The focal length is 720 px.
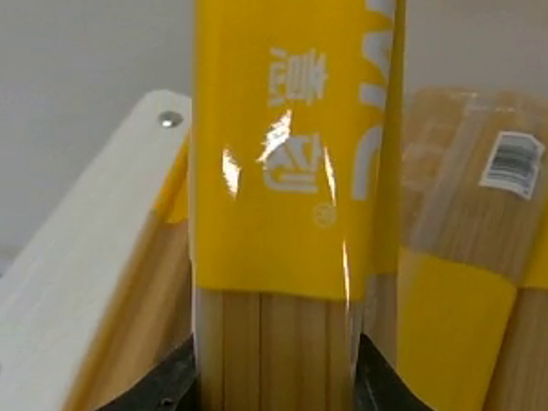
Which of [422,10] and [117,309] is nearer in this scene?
[117,309]

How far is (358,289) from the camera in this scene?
0.379ft

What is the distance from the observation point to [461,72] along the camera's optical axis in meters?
0.41

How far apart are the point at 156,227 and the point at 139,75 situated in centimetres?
21.6

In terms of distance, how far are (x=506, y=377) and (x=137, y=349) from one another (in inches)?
5.64

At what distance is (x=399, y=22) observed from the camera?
0.398 ft

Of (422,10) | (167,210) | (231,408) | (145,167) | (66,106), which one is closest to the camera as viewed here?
(231,408)

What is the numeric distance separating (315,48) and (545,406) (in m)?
0.20

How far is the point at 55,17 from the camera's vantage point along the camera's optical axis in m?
0.45

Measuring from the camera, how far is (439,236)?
0.31 meters

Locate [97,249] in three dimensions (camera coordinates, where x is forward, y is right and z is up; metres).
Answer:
(0.319, -0.077, -0.020)

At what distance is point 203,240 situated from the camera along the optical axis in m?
0.12

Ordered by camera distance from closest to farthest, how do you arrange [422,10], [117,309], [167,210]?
[117,309]
[167,210]
[422,10]

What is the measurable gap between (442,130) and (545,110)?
5.4 cm

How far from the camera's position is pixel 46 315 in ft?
0.97

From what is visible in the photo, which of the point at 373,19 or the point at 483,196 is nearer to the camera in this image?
the point at 373,19

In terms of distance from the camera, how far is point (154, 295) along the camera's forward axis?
259mm

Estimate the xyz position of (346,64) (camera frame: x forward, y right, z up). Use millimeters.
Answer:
(116, 12, 22)

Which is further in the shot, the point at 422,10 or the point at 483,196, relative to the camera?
the point at 422,10

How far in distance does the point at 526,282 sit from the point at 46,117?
1.173 feet

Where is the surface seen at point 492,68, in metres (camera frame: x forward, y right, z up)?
(0.403, 0.123, 0.077)

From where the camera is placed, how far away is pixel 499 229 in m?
0.31

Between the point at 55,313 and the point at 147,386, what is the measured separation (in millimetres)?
203
